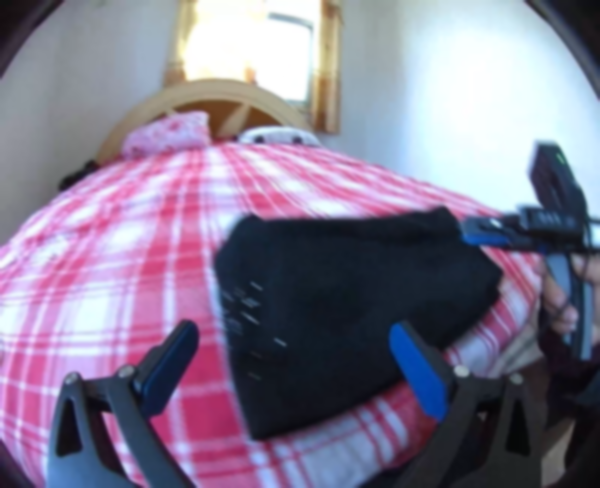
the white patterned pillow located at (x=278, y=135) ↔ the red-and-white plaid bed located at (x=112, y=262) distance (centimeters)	146.2
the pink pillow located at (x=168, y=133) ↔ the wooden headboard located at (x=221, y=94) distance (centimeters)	66.2
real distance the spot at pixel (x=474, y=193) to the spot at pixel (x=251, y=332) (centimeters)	181.1
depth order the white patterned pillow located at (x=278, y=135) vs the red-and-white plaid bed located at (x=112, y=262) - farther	white patterned pillow
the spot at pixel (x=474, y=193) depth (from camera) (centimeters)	124.0
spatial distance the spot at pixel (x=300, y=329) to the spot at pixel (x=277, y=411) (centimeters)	5.9
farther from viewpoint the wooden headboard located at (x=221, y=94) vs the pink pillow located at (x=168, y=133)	wooden headboard
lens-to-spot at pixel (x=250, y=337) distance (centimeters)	14.7
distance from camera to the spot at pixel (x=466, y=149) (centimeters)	121.2
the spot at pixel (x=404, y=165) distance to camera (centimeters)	181.2
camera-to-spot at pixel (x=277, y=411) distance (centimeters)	11.1
